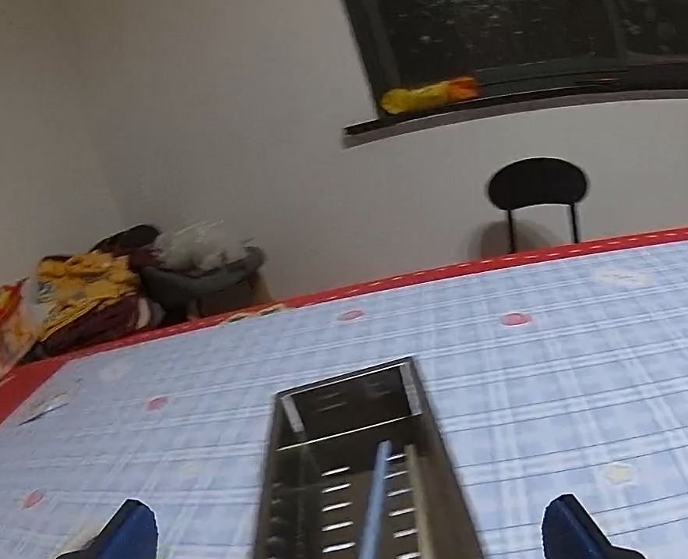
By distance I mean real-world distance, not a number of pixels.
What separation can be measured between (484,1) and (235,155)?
0.85 metres

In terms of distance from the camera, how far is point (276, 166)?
4.345 ft

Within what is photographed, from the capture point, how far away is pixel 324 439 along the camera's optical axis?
316mm

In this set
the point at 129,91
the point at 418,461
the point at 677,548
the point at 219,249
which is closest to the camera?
the point at 677,548

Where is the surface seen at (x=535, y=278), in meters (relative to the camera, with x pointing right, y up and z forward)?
(0.204, 0.006, 0.485)

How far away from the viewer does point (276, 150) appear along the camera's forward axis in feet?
4.30

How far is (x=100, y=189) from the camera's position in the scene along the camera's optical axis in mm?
1356

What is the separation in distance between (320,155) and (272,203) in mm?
196

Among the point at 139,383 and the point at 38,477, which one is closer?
the point at 38,477

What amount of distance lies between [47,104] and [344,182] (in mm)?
930

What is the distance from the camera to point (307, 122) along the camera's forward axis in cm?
127.8

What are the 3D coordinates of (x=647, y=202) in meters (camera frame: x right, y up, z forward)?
(0.862, 0.258, 1.174)

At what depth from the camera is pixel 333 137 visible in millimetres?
1280

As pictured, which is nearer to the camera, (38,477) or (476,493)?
(476,493)

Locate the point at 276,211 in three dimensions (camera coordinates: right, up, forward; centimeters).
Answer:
(-19.0, 19.7, 136.1)

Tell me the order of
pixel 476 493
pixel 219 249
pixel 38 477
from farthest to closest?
pixel 219 249 > pixel 38 477 > pixel 476 493

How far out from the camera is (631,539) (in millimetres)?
168

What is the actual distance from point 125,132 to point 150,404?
117.8 centimetres

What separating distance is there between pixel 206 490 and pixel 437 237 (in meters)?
1.11

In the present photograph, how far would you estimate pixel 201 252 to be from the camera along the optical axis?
3.825ft

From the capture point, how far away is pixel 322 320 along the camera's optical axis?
0.54 metres

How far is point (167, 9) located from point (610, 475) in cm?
153.0
